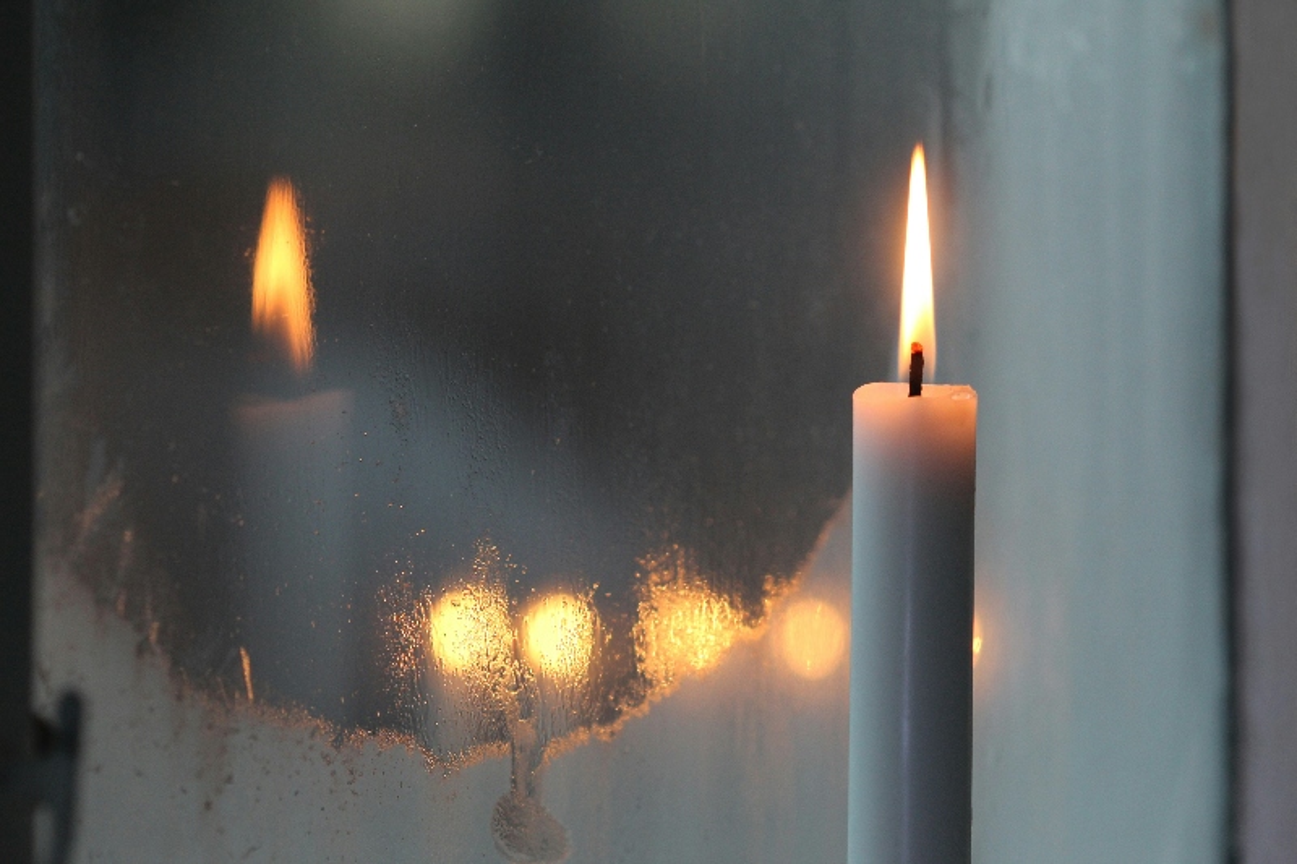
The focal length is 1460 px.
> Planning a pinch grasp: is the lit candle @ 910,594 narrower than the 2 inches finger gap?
Yep.
